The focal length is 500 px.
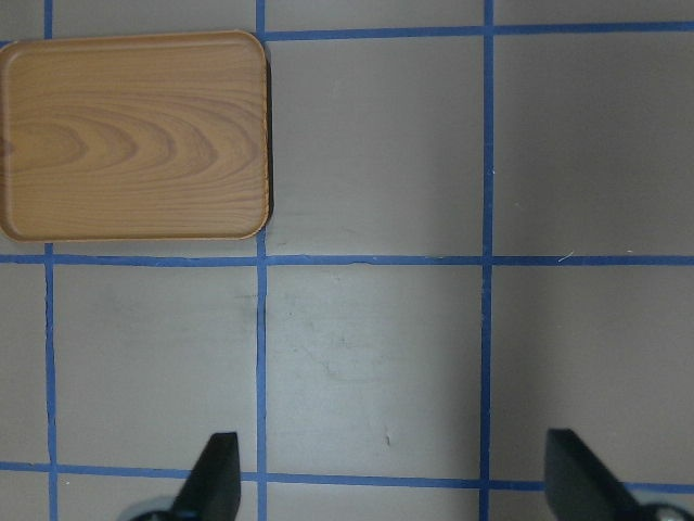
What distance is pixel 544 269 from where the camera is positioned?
1.718 feet

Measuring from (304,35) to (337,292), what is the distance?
27.7 centimetres

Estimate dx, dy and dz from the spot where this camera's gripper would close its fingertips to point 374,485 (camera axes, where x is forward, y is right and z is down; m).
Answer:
(0.381, 0.013, 0.186)

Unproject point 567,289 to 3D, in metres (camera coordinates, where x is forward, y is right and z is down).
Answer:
(0.523, 0.225, 0.031)

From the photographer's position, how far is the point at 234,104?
1.768 feet

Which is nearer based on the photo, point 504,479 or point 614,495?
point 614,495

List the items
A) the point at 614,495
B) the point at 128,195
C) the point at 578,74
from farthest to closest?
1. the point at 128,195
2. the point at 578,74
3. the point at 614,495

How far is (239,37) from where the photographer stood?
53.6 cm

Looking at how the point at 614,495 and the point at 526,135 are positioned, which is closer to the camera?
the point at 614,495

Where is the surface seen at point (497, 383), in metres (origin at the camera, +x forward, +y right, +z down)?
(0.530, 0.154, 0.131)

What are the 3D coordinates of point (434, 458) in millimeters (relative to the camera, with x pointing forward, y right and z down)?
(537, 88, 213)

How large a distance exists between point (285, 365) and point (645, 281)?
38.7cm

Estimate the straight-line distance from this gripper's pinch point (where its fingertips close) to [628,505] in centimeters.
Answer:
7.0

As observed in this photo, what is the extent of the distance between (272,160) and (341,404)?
27.4cm

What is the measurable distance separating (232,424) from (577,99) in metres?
0.504

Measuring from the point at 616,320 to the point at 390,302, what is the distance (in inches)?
9.22

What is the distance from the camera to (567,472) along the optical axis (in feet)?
0.431

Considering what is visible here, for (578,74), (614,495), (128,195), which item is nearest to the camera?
(614,495)

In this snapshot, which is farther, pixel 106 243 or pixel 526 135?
pixel 106 243

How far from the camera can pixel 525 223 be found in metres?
0.524

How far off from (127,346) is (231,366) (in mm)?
120

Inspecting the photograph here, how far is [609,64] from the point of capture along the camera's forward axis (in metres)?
0.514

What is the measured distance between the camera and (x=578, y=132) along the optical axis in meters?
0.518

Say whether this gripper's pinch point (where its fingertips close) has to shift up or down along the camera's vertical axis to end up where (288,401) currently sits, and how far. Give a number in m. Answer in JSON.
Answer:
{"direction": "down", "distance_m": 0.095}

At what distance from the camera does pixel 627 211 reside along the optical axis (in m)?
0.516

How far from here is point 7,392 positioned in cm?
56.8

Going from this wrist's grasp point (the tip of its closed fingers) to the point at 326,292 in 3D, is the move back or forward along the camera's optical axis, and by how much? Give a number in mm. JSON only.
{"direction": "forward", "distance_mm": 380}
